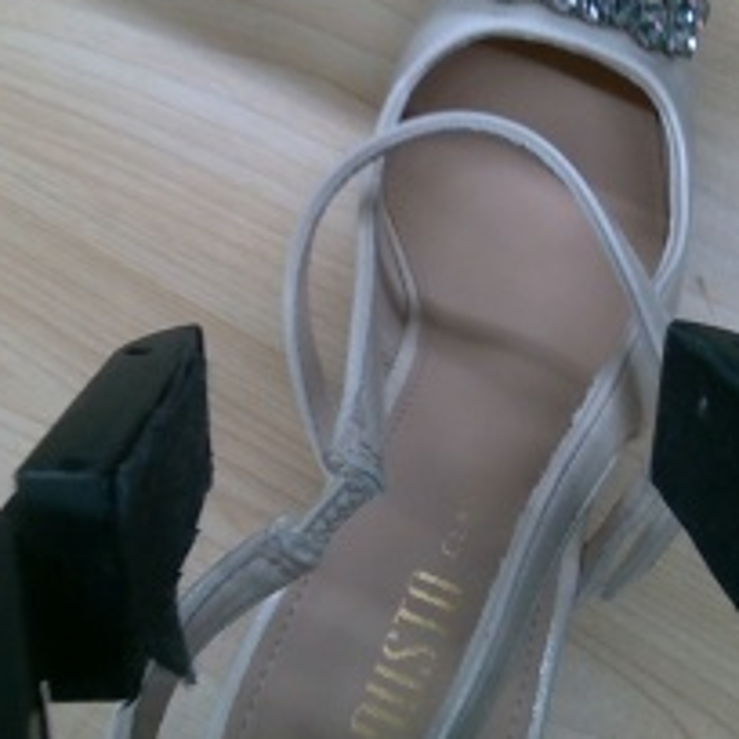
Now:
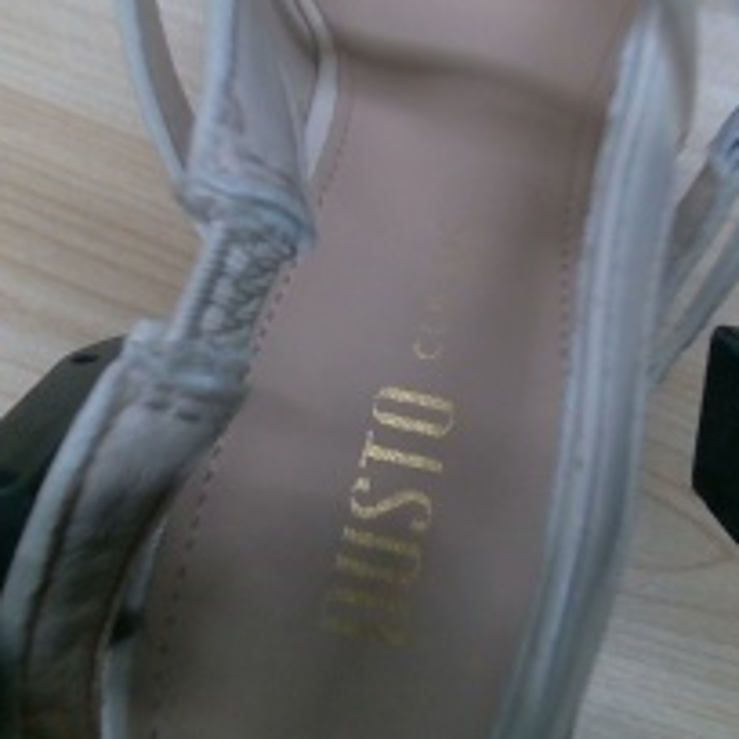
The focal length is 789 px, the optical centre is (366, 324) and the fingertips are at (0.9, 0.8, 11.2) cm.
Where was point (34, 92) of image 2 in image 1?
[197, 301]
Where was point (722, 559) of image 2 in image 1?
out of view
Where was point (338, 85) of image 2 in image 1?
[419, 342]
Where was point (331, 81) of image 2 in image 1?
[414, 339]
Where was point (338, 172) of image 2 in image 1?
[409, 408]
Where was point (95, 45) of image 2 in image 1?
[245, 272]
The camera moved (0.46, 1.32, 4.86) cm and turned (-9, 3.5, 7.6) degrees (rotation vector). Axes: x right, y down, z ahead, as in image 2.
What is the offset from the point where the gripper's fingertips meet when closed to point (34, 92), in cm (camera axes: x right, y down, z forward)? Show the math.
Same point in image 1: (197, 301)
Lens distortion: small
Without the rotation = (197, 301) rotated by (9, -3.5, -7.6) degrees = (133, 201)
Parallax in y = 201 - 92 = 109 px
Pixels from centre = 201 - 324 = -123 px
Depth = (focal length · move down - pixels from centre · move ahead) / parallax = (789 · 1.32 - (-123) · 4.86) / 109 = (1041.48 - (-597.78)) / 109 = 1639.26 / 109 = 15.0 cm
Right of the camera = (x - centre x) · depth / focal length = (34 - 366) · 15.0 / 789 = -6.3 cm
Down from the camera = (y - centre y) · depth / focal length = (92 - 324) · 15.0 / 789 = -4.4 cm
Offset = (right, down, depth) - fingertips = (-6.3, -4.4, 15.0) - (0.9, 0.8, 11.2) = (-7.2, -5.2, 3.8) cm
Between the fingers? no
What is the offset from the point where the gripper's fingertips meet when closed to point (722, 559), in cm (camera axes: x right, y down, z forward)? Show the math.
Same point in image 1: out of view, so can't triangulate
Depth ≈ 15.0 cm
Right of the camera = (x - centre x) · depth / focal length = (722 - 366) · 15.0 / 789 = 6.8 cm
Down from the camera = (y - centre y) · depth / focal length = (559 - 324) · 15.0 / 789 = 4.5 cm
Offset = (right, down, depth) - fingertips = (6.8, 4.5, 15.0) - (0.9, 0.8, 11.2) = (5.9, 3.7, 3.8) cm
Between the fingers? no
